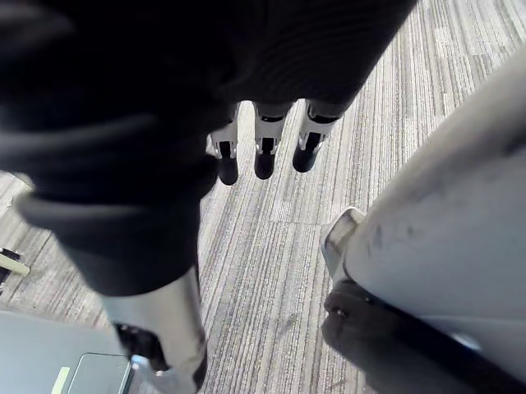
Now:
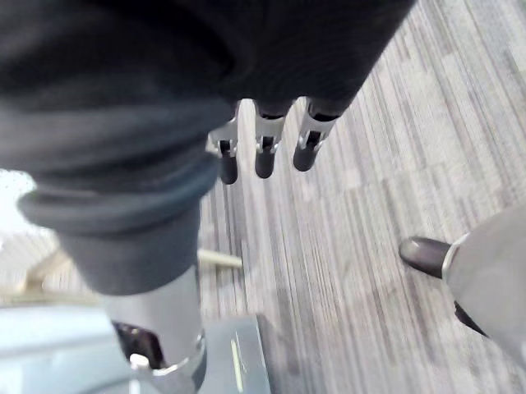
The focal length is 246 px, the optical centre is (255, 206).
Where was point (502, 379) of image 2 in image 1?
out of view
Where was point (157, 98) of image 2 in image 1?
on the gripper
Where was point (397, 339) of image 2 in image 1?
out of view
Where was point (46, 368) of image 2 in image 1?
out of view
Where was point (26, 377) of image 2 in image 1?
out of view
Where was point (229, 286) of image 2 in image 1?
hidden
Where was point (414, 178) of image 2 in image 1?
hidden
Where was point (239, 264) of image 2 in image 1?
hidden
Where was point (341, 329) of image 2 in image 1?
out of view
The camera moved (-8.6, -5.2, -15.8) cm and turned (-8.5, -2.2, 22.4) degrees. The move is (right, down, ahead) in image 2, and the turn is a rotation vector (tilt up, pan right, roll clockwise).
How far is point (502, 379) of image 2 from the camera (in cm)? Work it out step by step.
In image 1: out of view, so can't triangulate
Estimated depth ≈ 40.9 cm
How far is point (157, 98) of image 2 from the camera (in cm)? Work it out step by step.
In image 1: it moves with the camera, so can't triangulate
Estimated depth ≈ 4.2 cm
